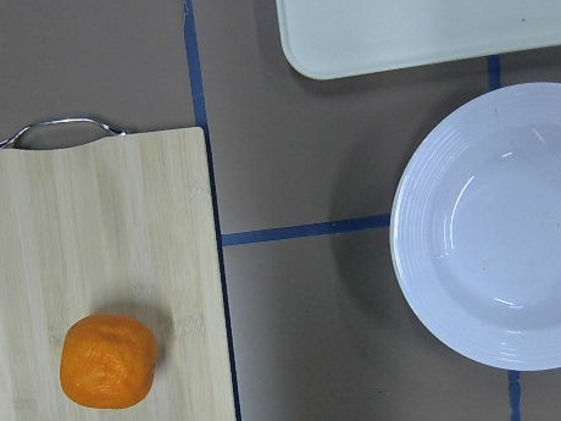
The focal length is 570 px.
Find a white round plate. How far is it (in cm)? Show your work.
Pixel: (503, 216)
Opposite edges: (503, 88), (503, 367)
Apparent span = 367 − 88 = 279 px
True span ≈ 21.7 cm
Depth = focal length × true span ÷ apparent span = 570 × 21.7 ÷ 279 = 44.3 cm
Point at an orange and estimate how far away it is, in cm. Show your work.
Pixel: (110, 350)
Opposite edges: (61, 361), (155, 361)
Apparent span = 155 − 61 = 94 px
True span ≈ 7.0 cm
Depth = focal length × true span ÷ apparent span = 570 × 7.0 ÷ 94 = 42.4 cm
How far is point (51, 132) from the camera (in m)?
0.475
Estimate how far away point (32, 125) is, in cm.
47.6
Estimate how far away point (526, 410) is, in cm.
48.7
